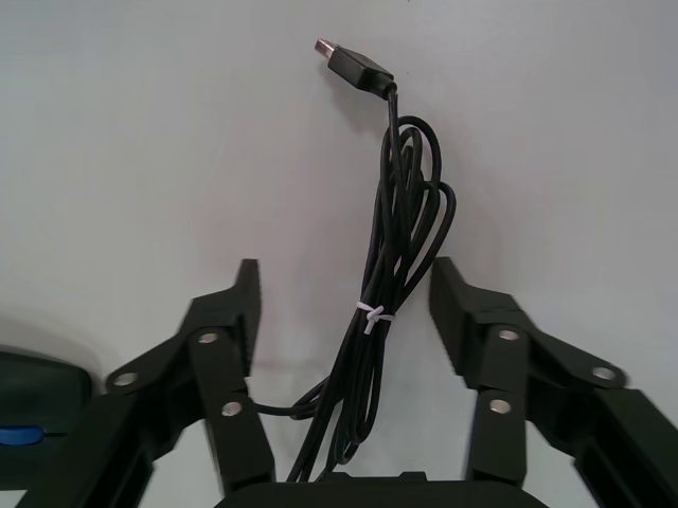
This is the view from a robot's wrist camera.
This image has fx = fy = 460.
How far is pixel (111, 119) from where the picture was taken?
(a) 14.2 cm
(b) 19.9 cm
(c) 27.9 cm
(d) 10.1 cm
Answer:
b
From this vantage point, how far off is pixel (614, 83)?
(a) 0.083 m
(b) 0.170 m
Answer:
b
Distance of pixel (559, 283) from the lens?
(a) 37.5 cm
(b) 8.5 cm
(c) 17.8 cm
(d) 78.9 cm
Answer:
c
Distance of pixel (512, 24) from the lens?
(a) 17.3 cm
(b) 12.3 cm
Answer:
a
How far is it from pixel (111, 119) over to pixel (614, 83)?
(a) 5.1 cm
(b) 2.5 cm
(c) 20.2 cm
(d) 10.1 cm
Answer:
c
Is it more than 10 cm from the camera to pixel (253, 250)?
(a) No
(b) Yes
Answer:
b
